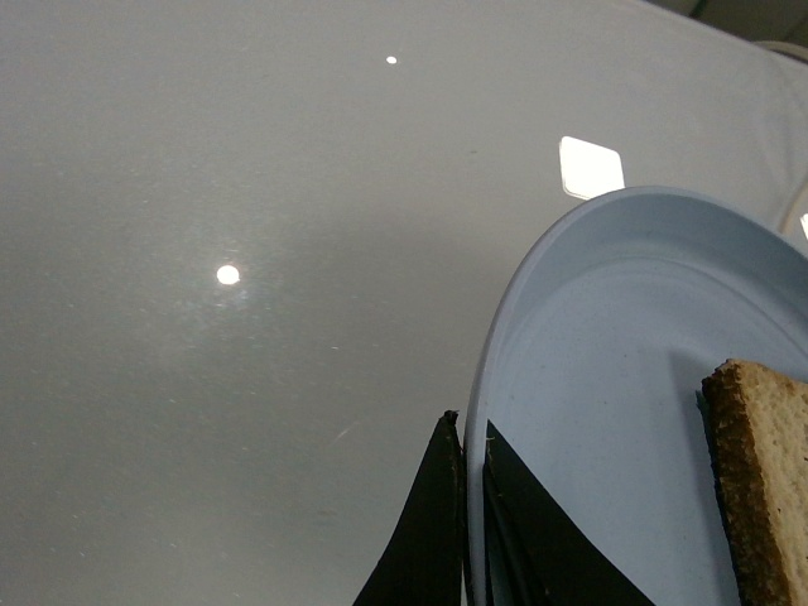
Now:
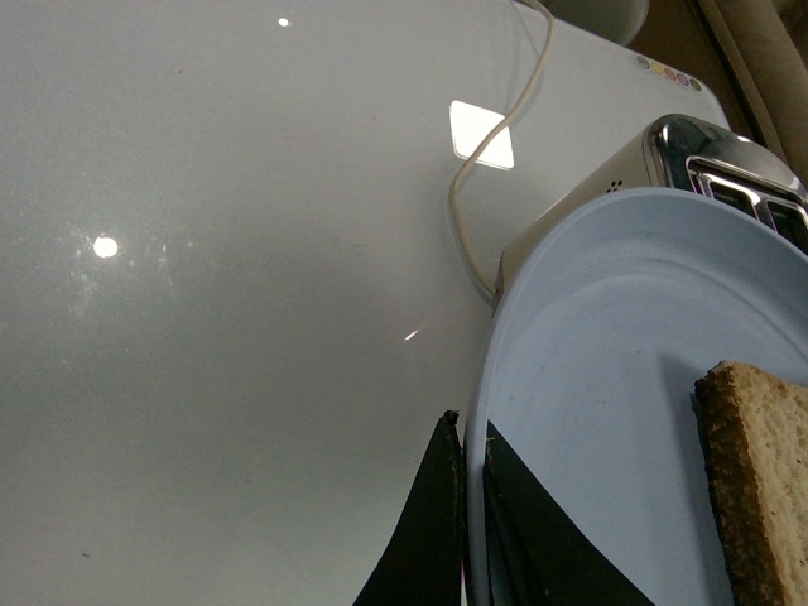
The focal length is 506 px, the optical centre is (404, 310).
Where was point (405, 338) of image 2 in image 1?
hidden
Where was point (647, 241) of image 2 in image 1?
moved
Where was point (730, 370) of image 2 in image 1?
moved
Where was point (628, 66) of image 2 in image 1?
out of view
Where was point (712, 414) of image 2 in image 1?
moved
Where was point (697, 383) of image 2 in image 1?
moved
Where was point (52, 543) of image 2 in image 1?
out of view
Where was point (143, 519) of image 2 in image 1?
out of view
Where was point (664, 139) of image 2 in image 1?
out of view
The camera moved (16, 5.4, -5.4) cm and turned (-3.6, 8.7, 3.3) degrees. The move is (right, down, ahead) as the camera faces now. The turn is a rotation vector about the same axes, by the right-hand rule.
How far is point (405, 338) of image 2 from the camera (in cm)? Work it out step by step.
In image 1: hidden, so can't triangulate
Estimated depth ≈ 37.9 cm
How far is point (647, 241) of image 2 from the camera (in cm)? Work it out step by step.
In image 1: it moved, so can't triangulate
Estimated depth ≈ 15.8 cm
